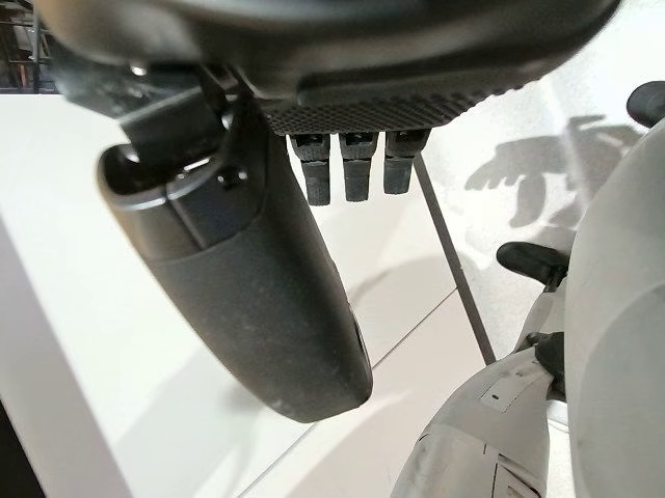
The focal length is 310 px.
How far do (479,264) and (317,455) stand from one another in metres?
0.569

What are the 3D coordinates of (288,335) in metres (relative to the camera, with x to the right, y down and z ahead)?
(-0.010, 0.017, 0.071)

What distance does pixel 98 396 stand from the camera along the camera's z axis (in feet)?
0.869

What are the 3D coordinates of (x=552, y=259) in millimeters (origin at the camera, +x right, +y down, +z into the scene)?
(437, 2, 624)

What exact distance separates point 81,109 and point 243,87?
0.383 meters

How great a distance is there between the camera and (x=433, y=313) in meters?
0.638

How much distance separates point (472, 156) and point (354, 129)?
2.379 ft

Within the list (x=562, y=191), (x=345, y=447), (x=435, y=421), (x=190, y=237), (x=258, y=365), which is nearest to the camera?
(x=190, y=237)

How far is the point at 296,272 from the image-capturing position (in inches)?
2.52

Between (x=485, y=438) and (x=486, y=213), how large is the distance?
22.71 inches

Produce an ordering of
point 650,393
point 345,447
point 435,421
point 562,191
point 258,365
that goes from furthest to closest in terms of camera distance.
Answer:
point 562,191 → point 345,447 → point 435,421 → point 650,393 → point 258,365

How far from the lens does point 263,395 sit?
88 mm

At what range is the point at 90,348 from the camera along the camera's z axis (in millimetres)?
271

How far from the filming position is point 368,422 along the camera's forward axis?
46.3cm

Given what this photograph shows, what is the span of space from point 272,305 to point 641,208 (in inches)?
8.10

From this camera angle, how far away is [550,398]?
0.312 metres

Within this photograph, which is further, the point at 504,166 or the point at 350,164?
the point at 504,166

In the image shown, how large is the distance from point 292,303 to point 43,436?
0.963 feet

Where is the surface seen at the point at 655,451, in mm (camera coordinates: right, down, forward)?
(148, 89, 139)

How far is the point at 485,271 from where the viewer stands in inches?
29.48

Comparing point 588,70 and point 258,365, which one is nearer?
point 258,365

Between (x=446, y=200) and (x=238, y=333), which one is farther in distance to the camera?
(x=446, y=200)

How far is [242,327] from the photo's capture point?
6.7 centimetres
